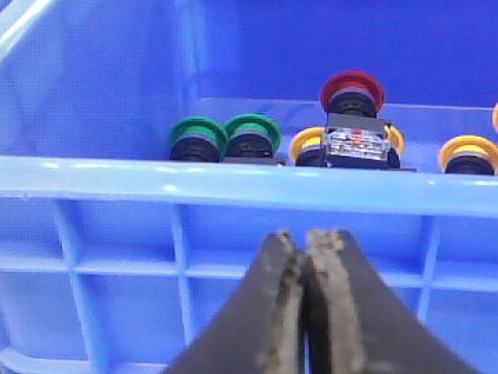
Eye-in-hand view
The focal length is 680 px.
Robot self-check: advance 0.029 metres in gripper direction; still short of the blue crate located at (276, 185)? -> Yes
